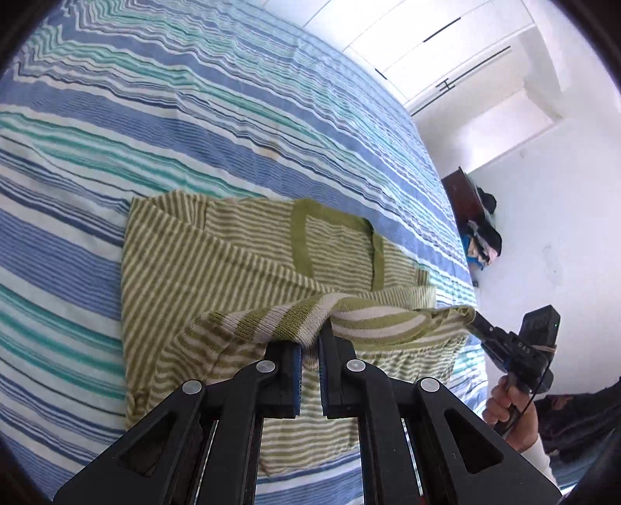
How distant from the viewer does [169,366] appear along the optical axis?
13.9 centimetres

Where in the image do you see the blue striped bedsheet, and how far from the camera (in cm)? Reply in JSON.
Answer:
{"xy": [155, 117], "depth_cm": 21.7}

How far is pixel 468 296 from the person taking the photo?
617mm

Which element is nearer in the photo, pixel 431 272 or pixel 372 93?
pixel 431 272

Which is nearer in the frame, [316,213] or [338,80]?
[316,213]

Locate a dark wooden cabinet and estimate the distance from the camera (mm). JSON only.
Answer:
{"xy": [464, 198], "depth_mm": 1549}

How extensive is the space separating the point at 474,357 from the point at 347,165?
599mm

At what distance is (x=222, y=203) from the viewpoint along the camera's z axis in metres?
0.234

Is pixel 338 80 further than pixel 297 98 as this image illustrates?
Yes

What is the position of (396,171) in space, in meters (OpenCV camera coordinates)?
(0.233, -0.223, 0.572)

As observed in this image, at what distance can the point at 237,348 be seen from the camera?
16.3cm

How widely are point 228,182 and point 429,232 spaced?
502 mm

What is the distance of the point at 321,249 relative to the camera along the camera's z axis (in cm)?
29.3

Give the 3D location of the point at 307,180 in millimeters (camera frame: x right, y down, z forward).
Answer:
(1, -114, 342)

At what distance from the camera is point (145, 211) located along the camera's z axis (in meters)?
0.172

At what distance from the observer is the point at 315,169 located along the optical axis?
36.2cm

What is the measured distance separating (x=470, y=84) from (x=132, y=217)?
2.433 metres

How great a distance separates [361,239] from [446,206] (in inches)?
25.49

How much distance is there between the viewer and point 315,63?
612 millimetres
